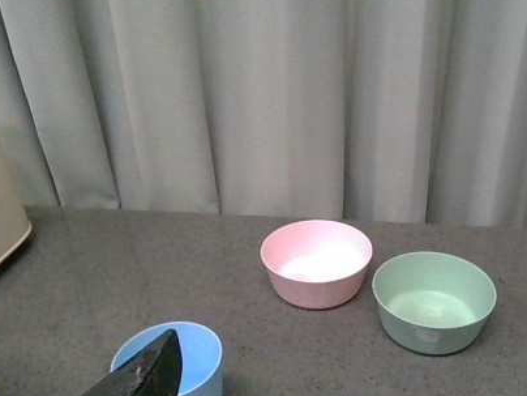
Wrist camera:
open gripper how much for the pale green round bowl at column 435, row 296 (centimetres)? 11.8 cm.
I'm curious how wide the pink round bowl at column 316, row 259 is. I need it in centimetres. 11.3 cm.
